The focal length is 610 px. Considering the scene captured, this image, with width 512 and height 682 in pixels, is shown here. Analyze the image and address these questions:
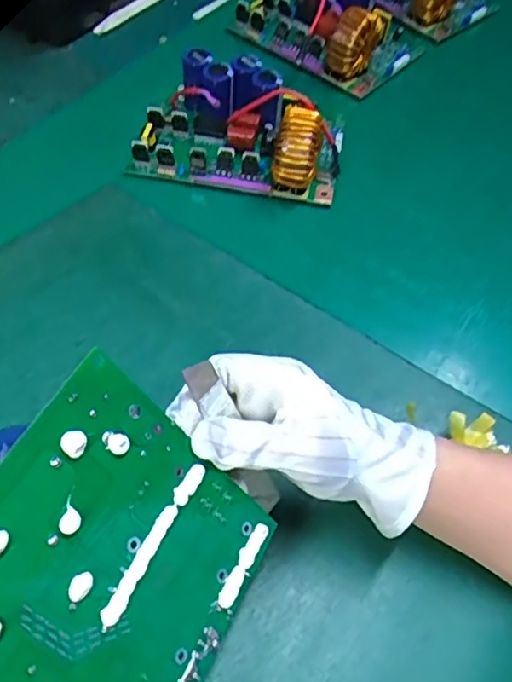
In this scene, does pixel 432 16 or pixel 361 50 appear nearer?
pixel 361 50

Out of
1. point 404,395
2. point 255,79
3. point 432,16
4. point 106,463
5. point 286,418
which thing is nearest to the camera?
point 106,463

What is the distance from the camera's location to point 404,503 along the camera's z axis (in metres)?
0.324

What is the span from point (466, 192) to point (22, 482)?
785 mm

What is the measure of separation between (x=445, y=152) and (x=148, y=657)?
79.2 cm

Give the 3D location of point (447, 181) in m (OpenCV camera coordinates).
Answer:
(0.273, -0.228, 0.878)

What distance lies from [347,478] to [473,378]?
19.4 cm

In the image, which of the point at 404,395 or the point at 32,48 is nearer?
the point at 404,395

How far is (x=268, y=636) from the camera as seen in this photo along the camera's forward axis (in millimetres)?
351

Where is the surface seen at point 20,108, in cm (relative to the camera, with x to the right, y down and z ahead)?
(-23.6, -23.2, 60.0)

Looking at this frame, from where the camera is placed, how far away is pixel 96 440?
0.261 meters

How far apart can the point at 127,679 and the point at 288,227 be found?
0.384m

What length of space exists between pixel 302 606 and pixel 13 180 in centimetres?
44.5

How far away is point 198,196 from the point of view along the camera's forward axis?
1.795ft

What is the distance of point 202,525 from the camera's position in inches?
11.40

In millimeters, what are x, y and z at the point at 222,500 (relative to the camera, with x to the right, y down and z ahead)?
(-17, 80, 300)

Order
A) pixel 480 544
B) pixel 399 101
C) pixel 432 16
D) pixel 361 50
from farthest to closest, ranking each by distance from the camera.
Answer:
1. pixel 399 101
2. pixel 432 16
3. pixel 361 50
4. pixel 480 544

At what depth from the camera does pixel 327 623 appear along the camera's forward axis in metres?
0.356

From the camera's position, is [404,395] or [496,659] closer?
[496,659]

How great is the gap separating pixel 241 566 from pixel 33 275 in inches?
11.86

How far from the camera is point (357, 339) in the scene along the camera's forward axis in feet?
1.552

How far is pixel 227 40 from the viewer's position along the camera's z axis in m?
0.693

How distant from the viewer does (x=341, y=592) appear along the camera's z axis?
36.5cm
